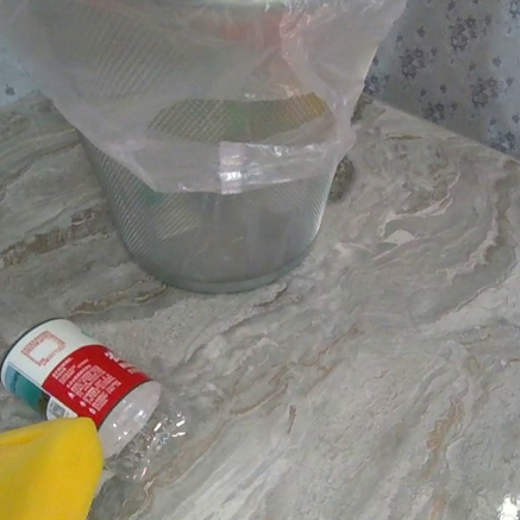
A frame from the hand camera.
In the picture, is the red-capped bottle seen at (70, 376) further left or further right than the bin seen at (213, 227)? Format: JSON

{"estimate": "left"}

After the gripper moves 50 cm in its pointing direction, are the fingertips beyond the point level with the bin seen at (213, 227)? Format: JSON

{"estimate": true}

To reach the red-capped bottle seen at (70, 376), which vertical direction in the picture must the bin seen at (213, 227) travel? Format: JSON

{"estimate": "down"}

